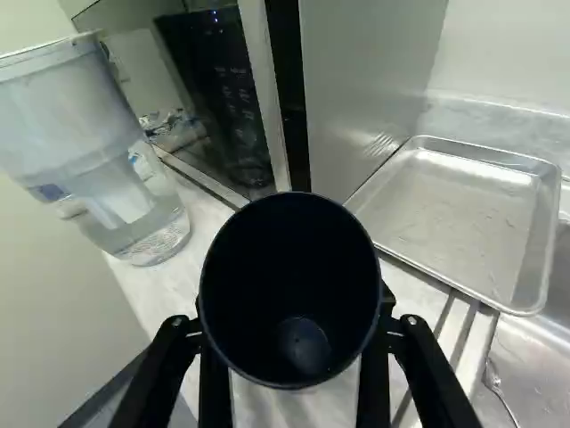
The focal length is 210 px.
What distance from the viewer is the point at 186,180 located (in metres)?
0.463

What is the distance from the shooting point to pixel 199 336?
0.376 feet

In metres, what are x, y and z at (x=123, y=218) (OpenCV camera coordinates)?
(-0.203, -0.005, 0.251)

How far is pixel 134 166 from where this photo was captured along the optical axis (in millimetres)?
236

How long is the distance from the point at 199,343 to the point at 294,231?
0.261 ft

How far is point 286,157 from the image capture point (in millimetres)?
185

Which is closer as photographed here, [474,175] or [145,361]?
[145,361]

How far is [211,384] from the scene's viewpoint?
0.089 metres

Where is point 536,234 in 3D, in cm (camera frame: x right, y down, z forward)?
(31.0, 1.6, 26.3)

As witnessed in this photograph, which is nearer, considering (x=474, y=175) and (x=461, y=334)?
(x=461, y=334)

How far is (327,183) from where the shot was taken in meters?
0.255

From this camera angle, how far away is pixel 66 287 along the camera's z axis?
69.4 cm

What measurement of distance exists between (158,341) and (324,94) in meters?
0.211

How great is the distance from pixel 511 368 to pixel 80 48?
0.697 metres

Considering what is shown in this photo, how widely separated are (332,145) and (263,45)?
0.118 metres

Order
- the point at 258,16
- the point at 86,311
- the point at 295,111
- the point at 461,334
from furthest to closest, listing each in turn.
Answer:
the point at 86,311 > the point at 461,334 > the point at 295,111 > the point at 258,16

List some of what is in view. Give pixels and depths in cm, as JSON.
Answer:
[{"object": "dark cup", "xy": [290, 285], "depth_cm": 16.5}, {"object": "tray", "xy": [464, 218], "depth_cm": 30.9}, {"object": "pitcher", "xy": [89, 160], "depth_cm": 19.9}]

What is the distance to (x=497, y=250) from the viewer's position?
0.266 metres
